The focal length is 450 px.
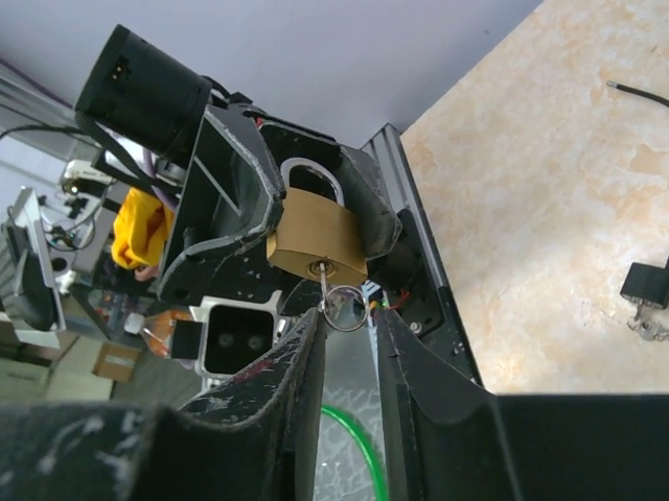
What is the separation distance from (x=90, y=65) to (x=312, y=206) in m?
0.672

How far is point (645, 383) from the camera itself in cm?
34.1

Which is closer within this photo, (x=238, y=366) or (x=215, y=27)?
(x=238, y=366)

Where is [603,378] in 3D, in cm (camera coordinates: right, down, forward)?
(23.0, 10.9, 36.7)

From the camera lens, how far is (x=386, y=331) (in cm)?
11.8

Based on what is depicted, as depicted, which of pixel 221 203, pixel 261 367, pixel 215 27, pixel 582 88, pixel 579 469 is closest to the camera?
pixel 579 469

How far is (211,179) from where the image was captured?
0.194 m

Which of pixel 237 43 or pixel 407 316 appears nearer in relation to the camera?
pixel 407 316

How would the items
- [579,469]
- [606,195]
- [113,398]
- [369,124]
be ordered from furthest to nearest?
[113,398], [369,124], [606,195], [579,469]

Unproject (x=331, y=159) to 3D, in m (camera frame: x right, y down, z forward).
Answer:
(-0.001, -0.043, 0.214)

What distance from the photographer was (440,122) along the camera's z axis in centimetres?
68.1

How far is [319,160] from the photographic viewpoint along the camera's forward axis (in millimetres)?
216

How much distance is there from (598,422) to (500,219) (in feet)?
1.715

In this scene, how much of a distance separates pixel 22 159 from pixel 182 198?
3.338m

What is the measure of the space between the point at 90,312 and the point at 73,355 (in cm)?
93.3

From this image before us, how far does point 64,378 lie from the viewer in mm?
4057

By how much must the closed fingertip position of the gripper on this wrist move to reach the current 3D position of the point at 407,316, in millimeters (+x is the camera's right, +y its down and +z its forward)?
(85, 62, 414)

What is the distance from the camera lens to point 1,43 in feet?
2.125

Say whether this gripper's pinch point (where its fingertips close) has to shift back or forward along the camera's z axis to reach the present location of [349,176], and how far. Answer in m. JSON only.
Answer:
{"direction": "forward", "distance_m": 0.045}

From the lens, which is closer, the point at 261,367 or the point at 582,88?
the point at 261,367

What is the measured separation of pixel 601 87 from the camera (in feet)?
1.576

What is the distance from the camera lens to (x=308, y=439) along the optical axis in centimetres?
10.5

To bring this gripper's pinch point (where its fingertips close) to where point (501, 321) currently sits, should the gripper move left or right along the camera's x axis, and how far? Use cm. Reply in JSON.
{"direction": "right", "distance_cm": 17.0}

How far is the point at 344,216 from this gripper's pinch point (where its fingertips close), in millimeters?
40

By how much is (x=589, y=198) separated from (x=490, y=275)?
0.129 metres

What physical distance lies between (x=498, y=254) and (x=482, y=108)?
23.7 centimetres

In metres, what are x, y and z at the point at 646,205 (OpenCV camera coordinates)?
(0.287, -0.042, 0.394)
